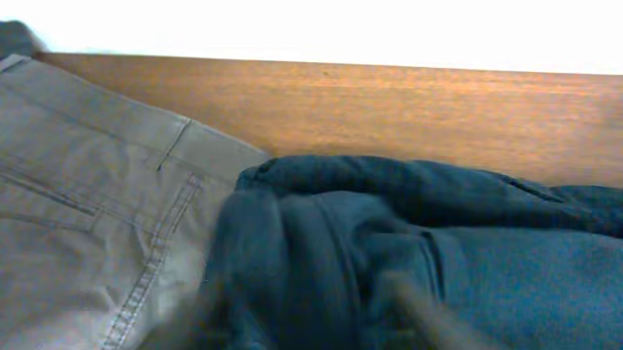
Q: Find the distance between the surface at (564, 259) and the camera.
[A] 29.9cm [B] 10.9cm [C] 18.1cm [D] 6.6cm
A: [C]
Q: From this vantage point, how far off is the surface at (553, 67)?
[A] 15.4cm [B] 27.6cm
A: [B]
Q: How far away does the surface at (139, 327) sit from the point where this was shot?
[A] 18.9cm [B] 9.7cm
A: [A]
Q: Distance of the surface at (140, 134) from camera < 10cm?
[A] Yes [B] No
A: [B]
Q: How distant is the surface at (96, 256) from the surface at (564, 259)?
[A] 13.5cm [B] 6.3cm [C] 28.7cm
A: [C]
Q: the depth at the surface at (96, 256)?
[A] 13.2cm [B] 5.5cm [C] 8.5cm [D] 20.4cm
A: [D]
